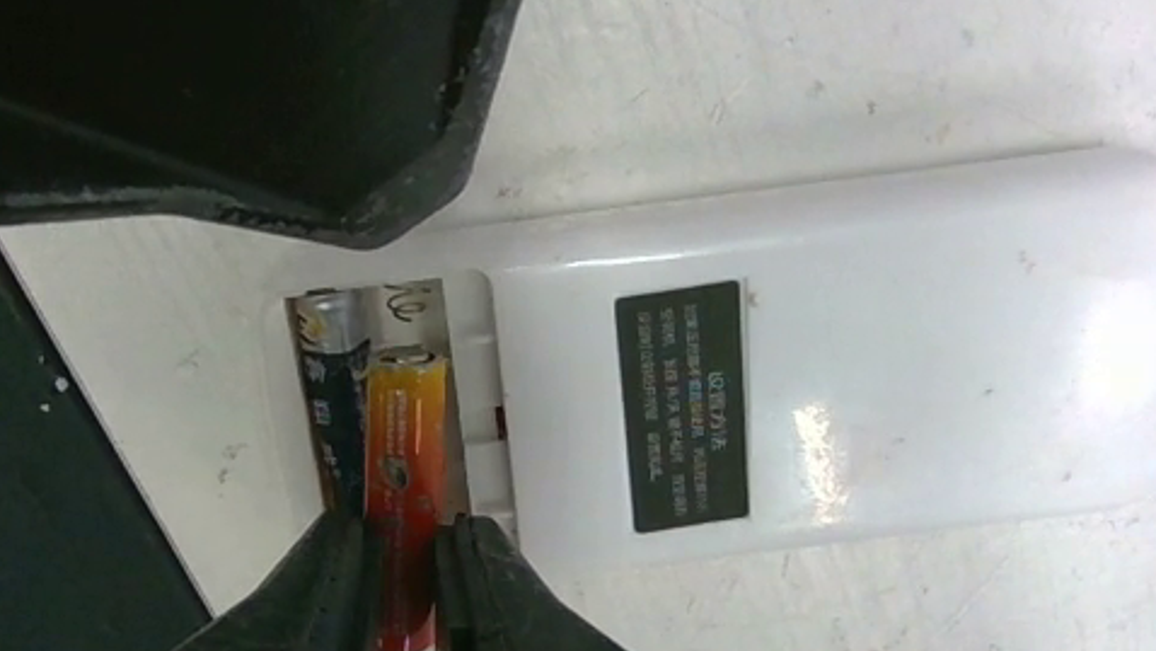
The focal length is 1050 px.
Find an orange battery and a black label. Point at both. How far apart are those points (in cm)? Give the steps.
Orange battery: pixel (407, 376), depth ≈ 13.5 cm
Black label: pixel (678, 327), depth ≈ 14.3 cm
Gap in the image plane ≈ 3.7 cm
Depth gap = 14.3 − 13.5 = 0.8 cm
Distance = √(gap in the image plane² + depth gap²) = √(3.7² + 0.8²) = 3.8 cm
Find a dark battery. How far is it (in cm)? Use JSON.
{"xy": [330, 323], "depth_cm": 14.6}
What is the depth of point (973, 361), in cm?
14.5
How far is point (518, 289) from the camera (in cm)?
14.1
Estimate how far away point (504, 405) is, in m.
0.148
